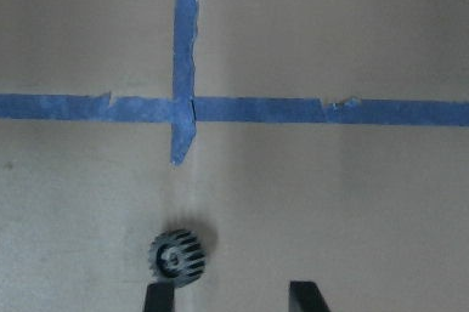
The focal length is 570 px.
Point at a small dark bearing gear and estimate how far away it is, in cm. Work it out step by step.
Location: (178, 257)
Edge pixels: (164, 233), (189, 283)
Apparent span = sqrt((189 - 164)^2 + (283 - 233)^2) = 56 px
Actual span: about 2.3 cm
Depth = focal length * actual span / apparent span = 570 * 2.3 / 56 = 23.4 cm
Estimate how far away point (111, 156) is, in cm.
22.9
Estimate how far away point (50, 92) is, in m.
0.227
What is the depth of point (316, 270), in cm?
23.4
